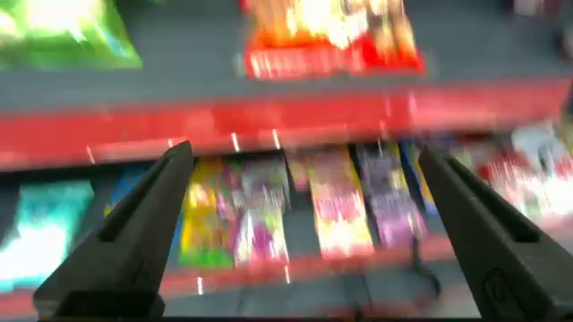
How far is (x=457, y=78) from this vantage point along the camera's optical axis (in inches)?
11.34

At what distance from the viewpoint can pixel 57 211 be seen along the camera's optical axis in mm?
600

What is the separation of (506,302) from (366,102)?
209 mm

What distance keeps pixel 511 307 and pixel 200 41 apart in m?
0.320

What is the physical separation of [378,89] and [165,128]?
0.190 metres

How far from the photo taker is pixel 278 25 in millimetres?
266

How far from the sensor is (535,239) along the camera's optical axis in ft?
0.269

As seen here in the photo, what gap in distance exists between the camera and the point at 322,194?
2.082ft

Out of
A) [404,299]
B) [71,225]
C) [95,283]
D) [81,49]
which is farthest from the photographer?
[404,299]

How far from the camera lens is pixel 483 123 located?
0.297m

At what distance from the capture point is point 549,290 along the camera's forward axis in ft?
0.221

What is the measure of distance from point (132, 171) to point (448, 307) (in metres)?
1.010

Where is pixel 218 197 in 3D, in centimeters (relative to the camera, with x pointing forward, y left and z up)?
(64.0, 14.5, -6.3)

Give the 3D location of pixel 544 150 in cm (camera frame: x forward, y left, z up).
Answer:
(75.2, -65.9, 4.6)

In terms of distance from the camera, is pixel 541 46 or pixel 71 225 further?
pixel 71 225

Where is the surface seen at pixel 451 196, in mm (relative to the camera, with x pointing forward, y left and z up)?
(106, -60, -10)

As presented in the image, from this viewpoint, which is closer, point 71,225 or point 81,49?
point 81,49

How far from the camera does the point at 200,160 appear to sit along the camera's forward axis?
0.697 metres

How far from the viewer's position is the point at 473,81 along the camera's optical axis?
0.942ft

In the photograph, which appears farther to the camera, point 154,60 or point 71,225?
point 71,225

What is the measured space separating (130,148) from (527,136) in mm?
920

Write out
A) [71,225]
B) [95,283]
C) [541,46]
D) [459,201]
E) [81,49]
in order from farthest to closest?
[71,225] > [541,46] > [81,49] > [459,201] > [95,283]

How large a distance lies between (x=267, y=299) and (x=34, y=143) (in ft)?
2.560
